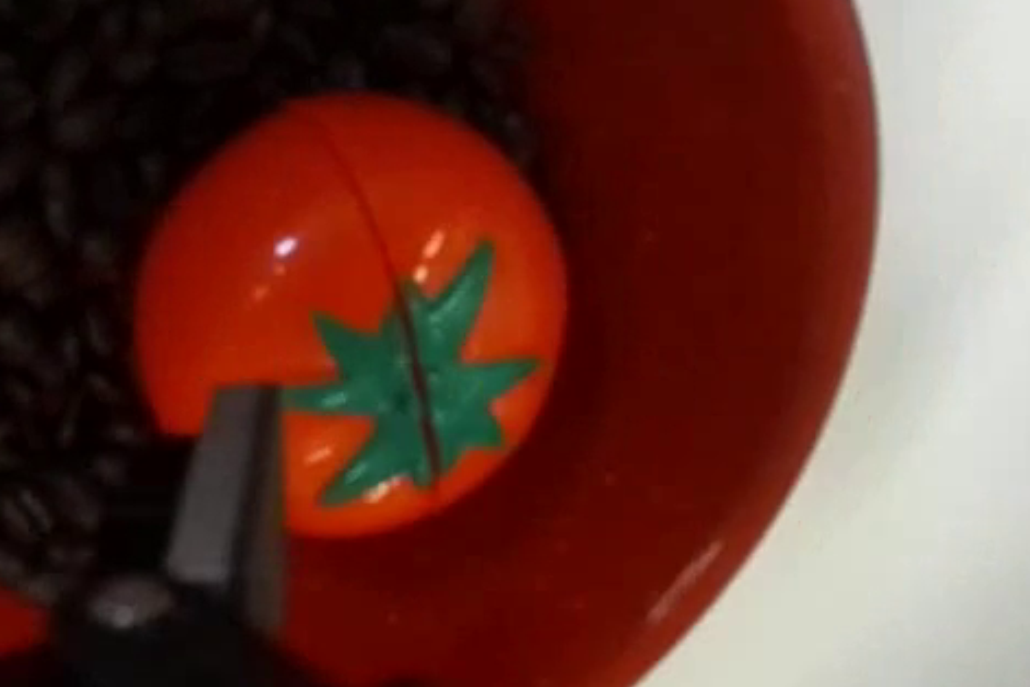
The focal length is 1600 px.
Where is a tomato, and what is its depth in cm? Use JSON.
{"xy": [350, 311], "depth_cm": 20.3}
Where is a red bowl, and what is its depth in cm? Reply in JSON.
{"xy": [720, 171], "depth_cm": 21.1}
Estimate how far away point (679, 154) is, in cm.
21.6
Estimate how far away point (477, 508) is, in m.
0.24
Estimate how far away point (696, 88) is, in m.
0.21
